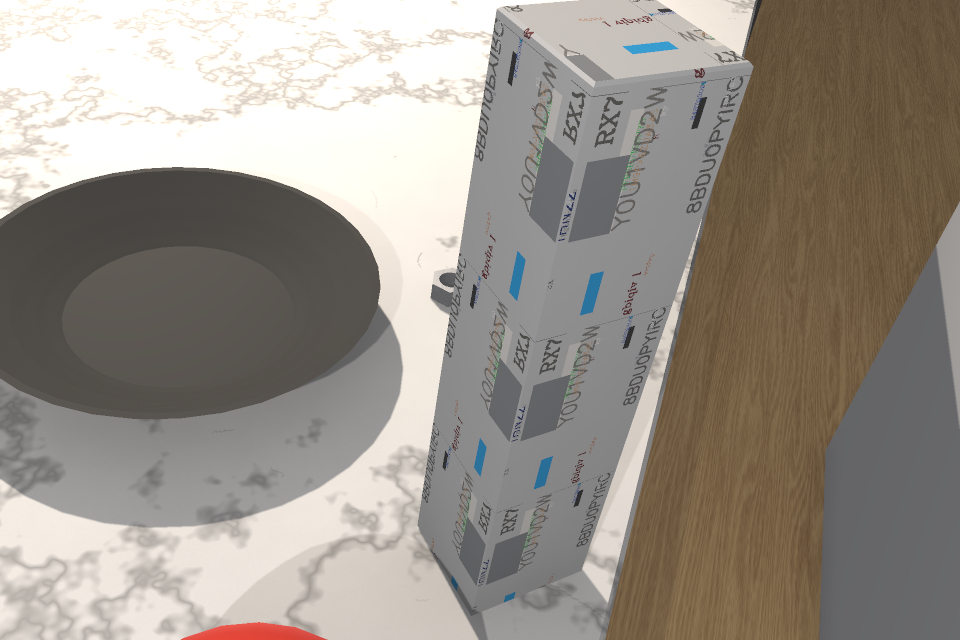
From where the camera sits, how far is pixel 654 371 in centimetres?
40.8

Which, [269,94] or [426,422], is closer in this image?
[426,422]

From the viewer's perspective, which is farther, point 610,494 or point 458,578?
point 610,494

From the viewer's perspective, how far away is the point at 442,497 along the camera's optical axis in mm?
302

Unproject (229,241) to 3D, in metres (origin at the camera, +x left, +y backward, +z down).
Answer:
(0.112, -0.427, -0.035)

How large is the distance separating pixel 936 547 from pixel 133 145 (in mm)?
727

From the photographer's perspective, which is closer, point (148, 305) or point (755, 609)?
point (148, 305)

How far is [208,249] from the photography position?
42.4 centimetres

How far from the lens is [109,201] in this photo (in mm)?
419

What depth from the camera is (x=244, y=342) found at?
0.381 m

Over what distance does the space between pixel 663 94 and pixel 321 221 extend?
250 millimetres

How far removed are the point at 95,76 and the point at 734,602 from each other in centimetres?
89.7

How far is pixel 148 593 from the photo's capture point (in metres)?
0.294

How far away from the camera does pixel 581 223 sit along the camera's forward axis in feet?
0.693

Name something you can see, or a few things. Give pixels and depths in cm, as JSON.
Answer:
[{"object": "plate", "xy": [178, 292], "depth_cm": 39.9}]

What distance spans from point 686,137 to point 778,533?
108.6cm

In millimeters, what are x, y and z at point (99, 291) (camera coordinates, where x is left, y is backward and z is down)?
(156, -392, -12)

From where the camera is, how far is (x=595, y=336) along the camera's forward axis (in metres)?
0.241
